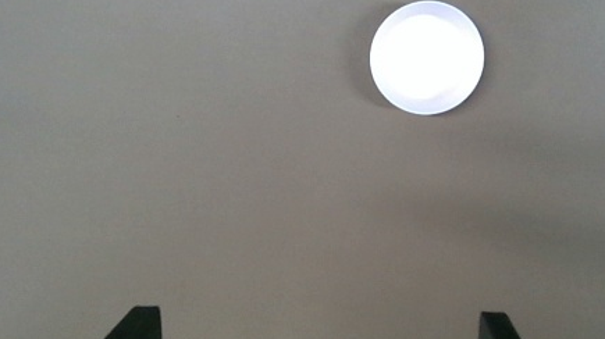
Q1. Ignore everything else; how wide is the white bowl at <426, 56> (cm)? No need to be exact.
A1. 12 cm

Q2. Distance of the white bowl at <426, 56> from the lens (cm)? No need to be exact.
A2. 61 cm

